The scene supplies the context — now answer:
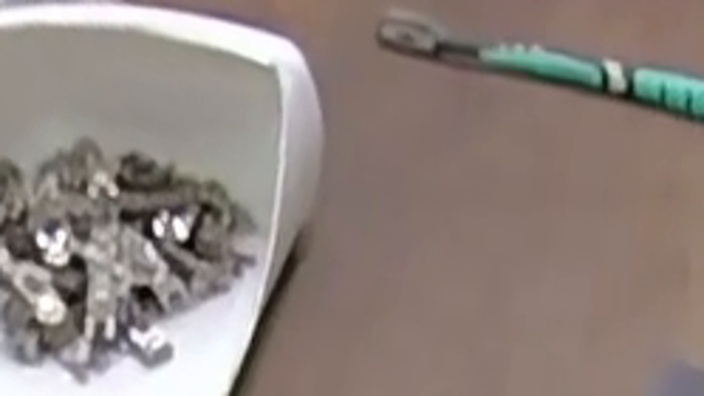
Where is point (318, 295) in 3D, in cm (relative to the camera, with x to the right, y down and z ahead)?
(-1.3, 3.7, 62.2)

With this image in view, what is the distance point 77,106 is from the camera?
650 mm

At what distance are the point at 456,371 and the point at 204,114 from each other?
14.0 cm

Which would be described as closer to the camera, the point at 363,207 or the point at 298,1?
the point at 363,207

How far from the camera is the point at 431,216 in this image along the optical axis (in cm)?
67.1

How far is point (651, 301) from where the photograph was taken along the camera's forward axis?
0.623 metres

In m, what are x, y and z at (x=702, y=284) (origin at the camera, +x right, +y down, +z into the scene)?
(0.134, 0.033, 0.626)

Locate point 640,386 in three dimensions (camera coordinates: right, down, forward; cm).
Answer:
(10.4, 6.8, 59.4)

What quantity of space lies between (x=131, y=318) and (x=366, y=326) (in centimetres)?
9.0

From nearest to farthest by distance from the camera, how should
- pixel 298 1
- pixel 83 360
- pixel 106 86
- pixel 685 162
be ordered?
pixel 83 360 < pixel 106 86 < pixel 685 162 < pixel 298 1

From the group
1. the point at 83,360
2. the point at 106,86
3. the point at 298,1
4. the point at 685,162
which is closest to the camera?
the point at 83,360

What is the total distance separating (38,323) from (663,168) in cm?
27.7

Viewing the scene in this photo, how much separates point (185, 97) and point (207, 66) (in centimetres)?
2.4

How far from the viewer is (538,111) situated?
75.5cm

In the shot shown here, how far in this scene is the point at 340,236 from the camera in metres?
0.651

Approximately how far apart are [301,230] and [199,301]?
5.8 cm

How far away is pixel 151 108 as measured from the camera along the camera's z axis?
2.110 ft

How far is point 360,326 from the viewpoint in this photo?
2.020 feet

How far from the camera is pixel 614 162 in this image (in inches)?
27.89

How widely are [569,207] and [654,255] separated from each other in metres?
0.046

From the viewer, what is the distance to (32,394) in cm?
56.2

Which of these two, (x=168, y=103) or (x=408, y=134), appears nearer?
(x=168, y=103)

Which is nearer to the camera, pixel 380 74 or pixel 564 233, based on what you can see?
pixel 564 233
